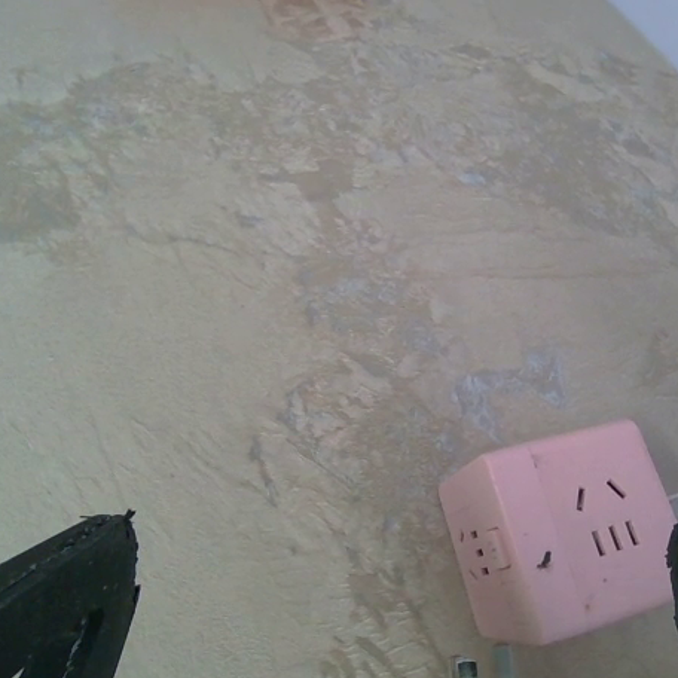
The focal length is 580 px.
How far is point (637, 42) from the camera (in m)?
0.386
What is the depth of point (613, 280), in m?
0.301
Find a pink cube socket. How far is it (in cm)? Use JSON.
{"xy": [561, 522], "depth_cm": 18.2}
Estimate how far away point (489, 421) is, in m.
0.256
